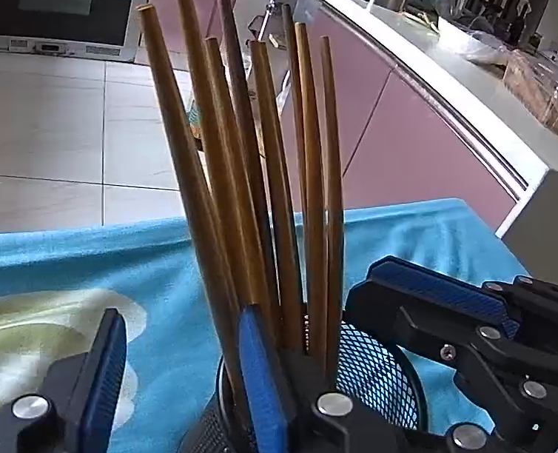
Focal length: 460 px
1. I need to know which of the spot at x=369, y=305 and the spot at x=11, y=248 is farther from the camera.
The spot at x=11, y=248
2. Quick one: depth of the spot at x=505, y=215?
24.6 inches
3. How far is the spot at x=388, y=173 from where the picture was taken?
35.5 inches
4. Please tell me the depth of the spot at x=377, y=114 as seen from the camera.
36.9 inches
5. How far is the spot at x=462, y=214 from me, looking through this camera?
20.7 inches
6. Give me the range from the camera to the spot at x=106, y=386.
3.5 inches
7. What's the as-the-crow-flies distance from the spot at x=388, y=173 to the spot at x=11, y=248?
30.2 inches
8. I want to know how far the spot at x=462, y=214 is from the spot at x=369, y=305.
16.7 inches
